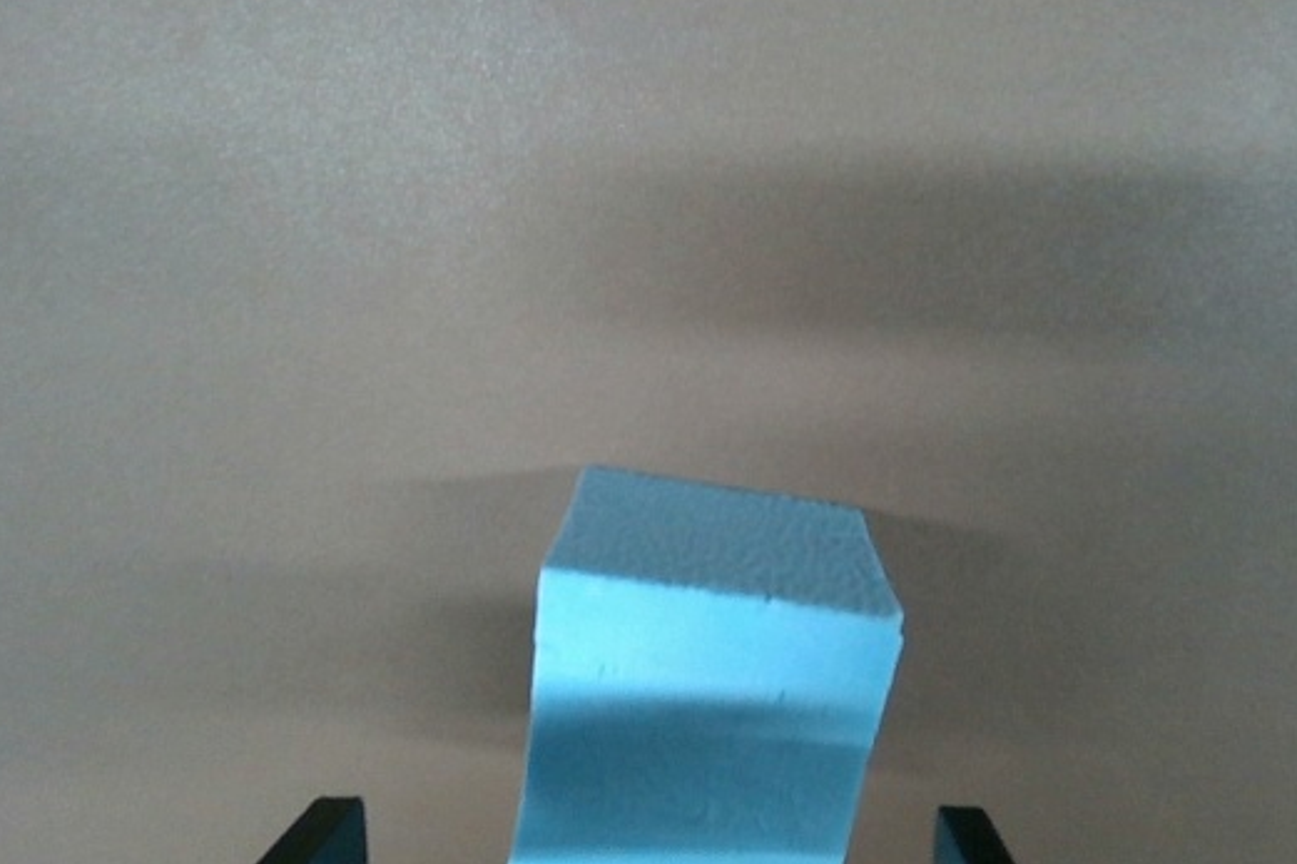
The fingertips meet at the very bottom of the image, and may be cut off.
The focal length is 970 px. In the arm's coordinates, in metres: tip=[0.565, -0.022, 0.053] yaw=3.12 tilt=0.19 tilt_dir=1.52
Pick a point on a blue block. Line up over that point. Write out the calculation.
Blue block: pixel (705, 685)
Going straight down, the gripper lands at: (651, 861)
Error right in the picture ≈ 0.009 m
Error up in the picture ≈ 0.036 m
Picture right, in the arm's axes = (cos(yaw), sin(yaw)) = (cos(3.12), sin(3.12)) = (-1.000, 0.022)
Picture up, in the arm's axes = (-sin(yaw), cos(yaw)) = (-0.022, -1.000)
Move = error right × picture right + error up × picture up = 0.009 × (-1.000, 0.022) + 0.036 × (-0.022, -1.000) = (-0.010, -0.036) m
Goal = tip + move = (0.565, -0.022) + (-0.010, -0.036) = (0.555, -0.058) m
Distance to move = √((-0.010)² + (-0.036)²) = 0.037 m
Lined up to begin with (within 0.02 m)? 0.037 ≥ 0.02, so no
